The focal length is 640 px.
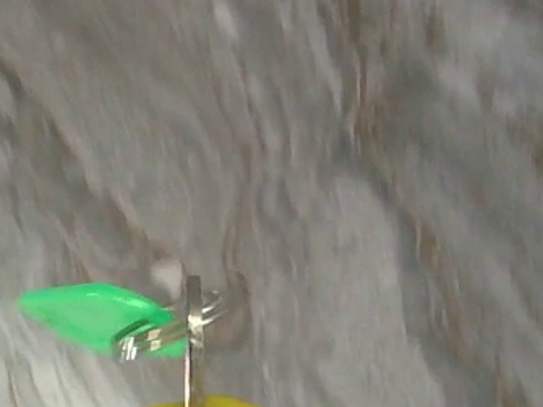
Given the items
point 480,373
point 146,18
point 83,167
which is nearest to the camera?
point 480,373

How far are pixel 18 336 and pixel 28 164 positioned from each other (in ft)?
0.36

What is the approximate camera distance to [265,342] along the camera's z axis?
1.197ft

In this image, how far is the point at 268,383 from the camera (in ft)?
1.18

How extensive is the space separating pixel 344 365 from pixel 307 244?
2.84 inches

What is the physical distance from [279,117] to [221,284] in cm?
11.3

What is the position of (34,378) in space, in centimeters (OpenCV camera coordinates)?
(-13.6, 10.1, 35.1)

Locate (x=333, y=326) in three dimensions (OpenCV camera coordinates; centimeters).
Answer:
(3.4, 7.0, 37.0)

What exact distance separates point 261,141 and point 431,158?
0.10 meters

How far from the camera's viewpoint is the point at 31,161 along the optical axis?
0.39 m

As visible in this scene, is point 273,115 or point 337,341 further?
point 273,115

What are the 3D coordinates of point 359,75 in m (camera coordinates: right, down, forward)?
(0.055, -0.083, 0.418)

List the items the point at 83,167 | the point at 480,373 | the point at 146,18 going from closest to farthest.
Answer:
the point at 480,373 → the point at 83,167 → the point at 146,18

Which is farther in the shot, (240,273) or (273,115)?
(273,115)

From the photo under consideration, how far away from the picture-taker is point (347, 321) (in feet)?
1.22

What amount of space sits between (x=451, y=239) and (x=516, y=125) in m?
0.09

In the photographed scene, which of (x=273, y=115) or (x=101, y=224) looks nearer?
(x=101, y=224)

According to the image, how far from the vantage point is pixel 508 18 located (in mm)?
435

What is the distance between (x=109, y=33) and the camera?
42.0 cm

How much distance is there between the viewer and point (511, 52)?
0.43 m

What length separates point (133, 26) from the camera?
1.385ft

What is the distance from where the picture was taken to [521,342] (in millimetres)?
373

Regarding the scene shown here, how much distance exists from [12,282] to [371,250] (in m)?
0.22
